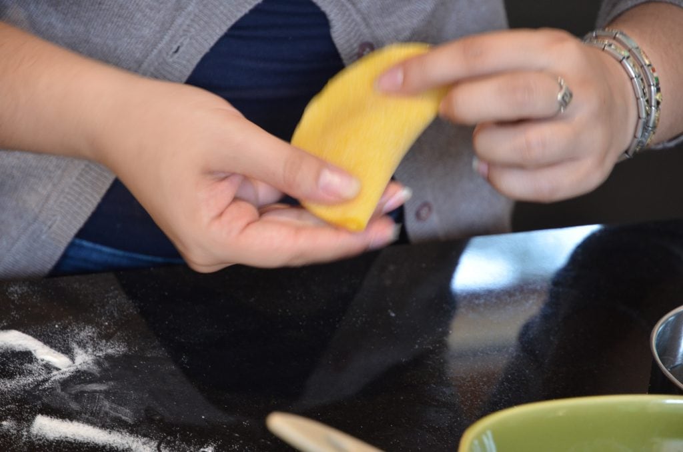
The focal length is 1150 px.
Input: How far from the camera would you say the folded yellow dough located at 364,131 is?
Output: 21.9 inches.
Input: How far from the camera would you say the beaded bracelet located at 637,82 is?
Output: 24.3 inches.
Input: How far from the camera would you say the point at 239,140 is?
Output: 20.7 inches.
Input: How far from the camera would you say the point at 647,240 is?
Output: 26.3 inches.
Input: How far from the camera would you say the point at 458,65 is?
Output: 21.3 inches.
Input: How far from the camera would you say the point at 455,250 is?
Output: 25.7 inches.
